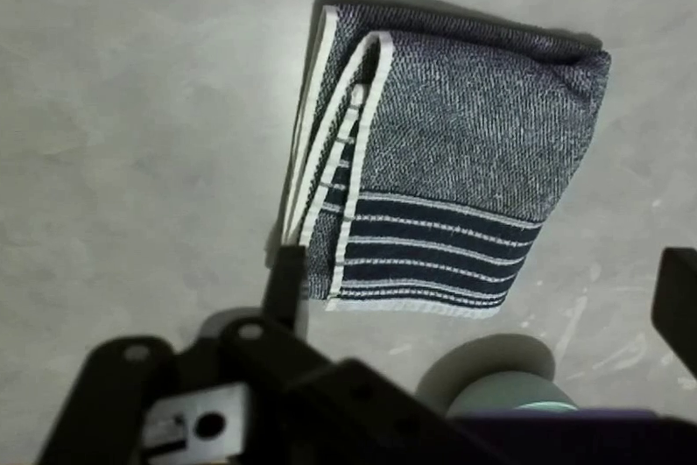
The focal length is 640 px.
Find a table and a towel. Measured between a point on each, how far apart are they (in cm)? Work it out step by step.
Table: pixel (24, 142), depth ≈ 44.4 cm
Towel: pixel (470, 133), depth ≈ 46.4 cm
Gap in the image plane ≈ 31.1 cm
Depth gap = 46.4 − 44.4 = 2.0 cm
Total distance = √(gap in the image plane² + depth gap²) = √(31.1² + 2.0²) = 31.2 cm
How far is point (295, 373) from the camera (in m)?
0.10
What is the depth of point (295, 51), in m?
0.45
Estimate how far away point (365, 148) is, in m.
0.45
